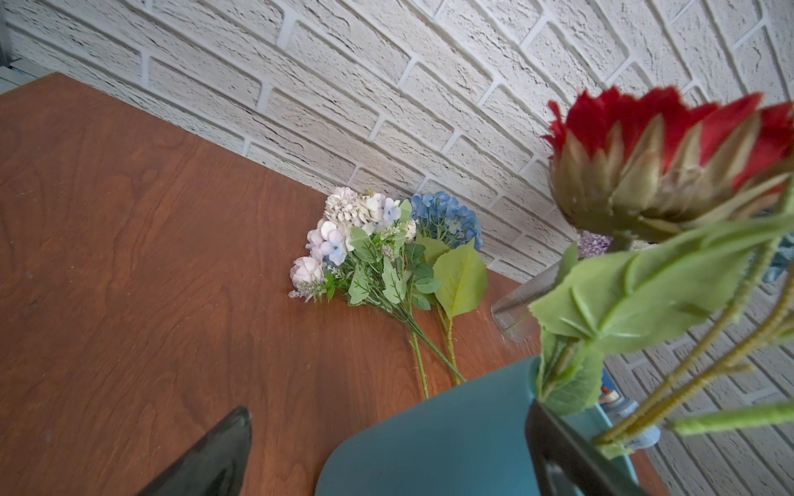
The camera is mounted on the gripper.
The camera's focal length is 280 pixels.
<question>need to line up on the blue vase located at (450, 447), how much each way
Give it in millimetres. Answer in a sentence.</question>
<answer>Depth aside, aligning with the blue vase located at (450, 447) needs a move of 31 mm right and 60 mm down.</answer>
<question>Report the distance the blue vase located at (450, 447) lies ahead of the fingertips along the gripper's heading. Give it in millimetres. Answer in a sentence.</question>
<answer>The forward offset of the blue vase located at (450, 447) from the gripper's fingertips along the tool axis is 25 mm.</answer>
